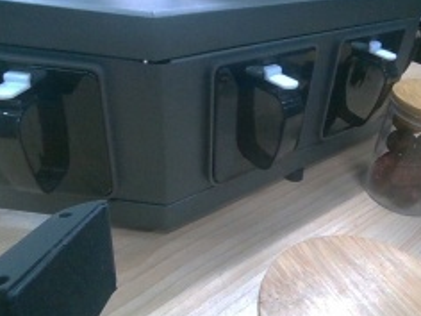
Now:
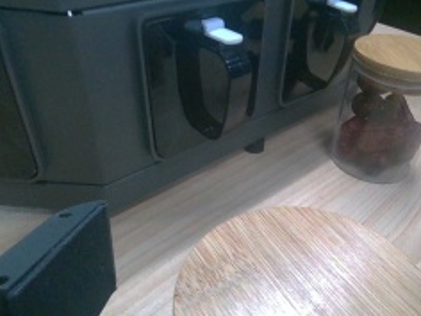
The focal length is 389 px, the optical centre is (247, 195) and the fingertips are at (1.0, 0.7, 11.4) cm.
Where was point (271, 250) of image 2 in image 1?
[333, 270]
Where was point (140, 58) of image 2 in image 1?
[210, 97]
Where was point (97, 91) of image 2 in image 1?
[172, 125]
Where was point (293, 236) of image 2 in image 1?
[350, 260]
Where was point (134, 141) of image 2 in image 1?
[196, 168]
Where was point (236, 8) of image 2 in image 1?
[291, 55]
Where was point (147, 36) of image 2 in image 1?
[218, 81]
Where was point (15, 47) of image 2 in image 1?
[111, 87]
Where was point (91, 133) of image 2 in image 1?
[163, 159]
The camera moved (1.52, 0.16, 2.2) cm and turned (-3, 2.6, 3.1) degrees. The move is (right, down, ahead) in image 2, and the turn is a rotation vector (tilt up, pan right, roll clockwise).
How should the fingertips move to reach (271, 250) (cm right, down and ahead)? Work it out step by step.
Same point in image 1: (333, 270)
Lens distortion: small
With the camera's turn undone = (333, 270) rotated by (3, -2.6, -3.1) degrees = (317, 244)
Disparity in x = 317 - 271 = 46 px
Pixels from centre = 317 - 247 = 70 px
Depth = (focal length · move right - pixels from centre · move ahead) / disparity = (389 · 1.52 - 70 · 2.2) / 46 = (591.28 - 154) / 46 = 437.28 / 46 = 9.5 cm
Right of the camera = (x - centre x) · depth / focal length = (271 - 247) · 9.5 / 389 = 0.6 cm
Down from the camera = (y - centre y) · depth / focal length = (250 - 195) · 9.5 / 389 = 1.3 cm
Offset = (right, down, depth) - fingertips = (0.6, 1.3, 9.5) - (1.0, 0.7, 11.4) = (-0.4, 0.6, -1.9) cm
Between the fingers? yes
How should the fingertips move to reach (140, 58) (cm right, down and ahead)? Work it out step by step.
Same point in image 1: (210, 97)
Lens distortion: small
With the camera's turn undone = (210, 97) rotated by (3, -2.6, -3.1) degrees = (185, 77)
Disparity in x = 185 - 140 = 45 px
Pixels from centre = 185 - 247 = -62 px
Depth = (focal length · move right - pixels from centre · move ahead) / disparity = (389 · 1.52 - (-62) · 2.2) / 45 = (591.28 - (-136.4)) / 45 = 727.68 / 45 = 16.2 cm
Right of the camera = (x - centre x) · depth / focal length = (140 - 247) · 16.2 / 389 = -4.5 cm
Down from the camera = (y - centre y) · depth / focal length = (58 - 195) · 16.2 / 389 = -5.7 cm
Offset = (right, down, depth) - fingertips = (-4.5, -5.7, 16.2) - (1.0, 0.7, 11.4) = (-5.5, -6.4, 4.8) cm
Between the fingers? no
